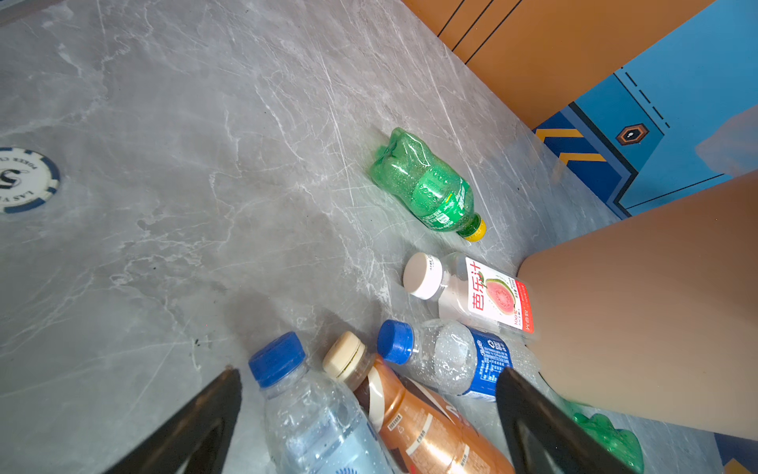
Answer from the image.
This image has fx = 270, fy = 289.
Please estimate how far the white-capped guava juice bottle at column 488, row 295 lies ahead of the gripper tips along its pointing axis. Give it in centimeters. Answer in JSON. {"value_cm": 14.4}
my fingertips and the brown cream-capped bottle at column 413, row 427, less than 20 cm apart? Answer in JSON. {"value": true}
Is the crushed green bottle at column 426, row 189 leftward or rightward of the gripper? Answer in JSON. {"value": "right"}
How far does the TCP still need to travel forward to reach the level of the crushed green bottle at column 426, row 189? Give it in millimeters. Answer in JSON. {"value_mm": 193}
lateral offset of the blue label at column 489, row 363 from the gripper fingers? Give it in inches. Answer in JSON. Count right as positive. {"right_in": 4.0}
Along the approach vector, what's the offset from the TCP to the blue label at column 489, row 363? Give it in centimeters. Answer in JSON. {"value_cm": 9.0}
